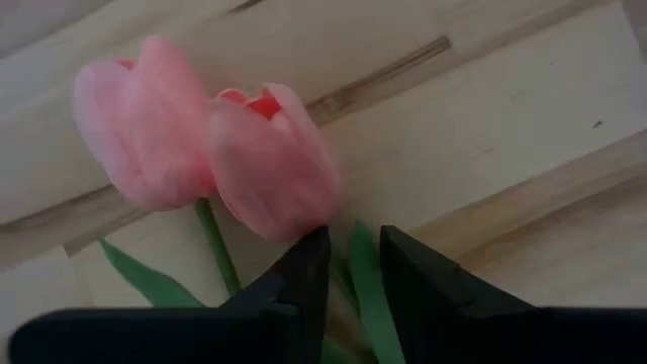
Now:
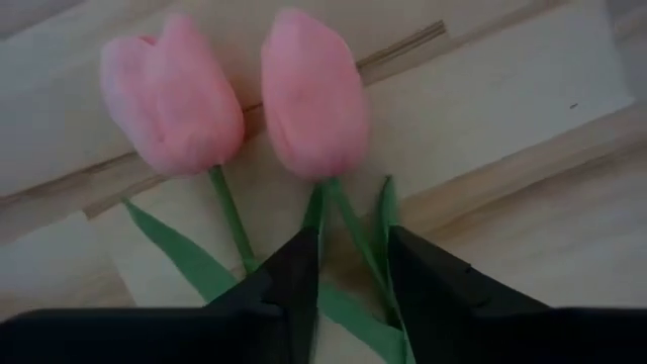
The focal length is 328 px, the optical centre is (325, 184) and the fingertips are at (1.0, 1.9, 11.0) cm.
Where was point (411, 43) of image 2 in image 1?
[414, 60]
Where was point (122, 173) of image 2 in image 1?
[106, 205]
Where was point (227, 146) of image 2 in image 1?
[211, 178]
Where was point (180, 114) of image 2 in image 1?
[156, 145]
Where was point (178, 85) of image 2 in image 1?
[156, 112]
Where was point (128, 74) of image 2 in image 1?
[103, 101]
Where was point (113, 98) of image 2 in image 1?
[87, 128]
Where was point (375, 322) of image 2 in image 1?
out of view
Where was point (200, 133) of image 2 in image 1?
[179, 165]
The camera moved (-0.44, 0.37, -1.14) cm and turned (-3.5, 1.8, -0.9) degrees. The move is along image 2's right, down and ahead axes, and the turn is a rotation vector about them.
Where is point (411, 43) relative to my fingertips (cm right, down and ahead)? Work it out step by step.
Match in image 1: (414, 60)
Lens distortion: small
With the camera's turn undone = (414, 60) rotated by (3.5, -1.8, 0.9) degrees = (407, 39)
Parallax in x = 407 - 411 = -4 px, too small to triangulate
Depth by eye ~ 11.6 cm
Right of the camera = (x - centre x) * depth / focal length = (411 - 325) * 11.6 / 328 = 3.0 cm
Down from the camera = (y - centre y) * depth / focal length = (43 - 184) * 11.6 / 328 = -5.0 cm
From the fingertips = (right, down, depth) - fingertips = (3.0, -5.0, 11.6) - (1.0, 1.9, 11.0) = (2.0, -6.9, 0.6) cm
If I closed now, would that point be between the fingertips? no
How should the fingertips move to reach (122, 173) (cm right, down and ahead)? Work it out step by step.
Match in image 1: (106, 205)
Lens distortion: small
With the camera's turn undone = (106, 205) rotated by (3.5, -1.8, 0.9) degrees = (91, 182)
Parallax in x = 91 - 122 = -31 px
Pixels from centre = 91 - 325 = -234 px
Depth = (focal length * move right - pixels from centre * move ahead) / parallax = (328 * (-0.44) - (-234) * (-1.14)) / (-31) = (-144.32 - 266.76) / (-31) = -411.08 / (-31) = 13.3 cm
Right of the camera = (x - centre x) * depth / focal length = (122 - 325) * 13.3 / 328 = -8.2 cm
Down from the camera = (y - centre y) * depth / focal length = (173 - 184) * 13.3 / 328 = -0.4 cm
From the fingertips = (right, down, depth) - fingertips = (-8.2, -0.4, 13.3) - (1.0, 1.9, 11.0) = (-9.2, -2.3, 2.3) cm
If I closed now, would that point be between the fingertips? no
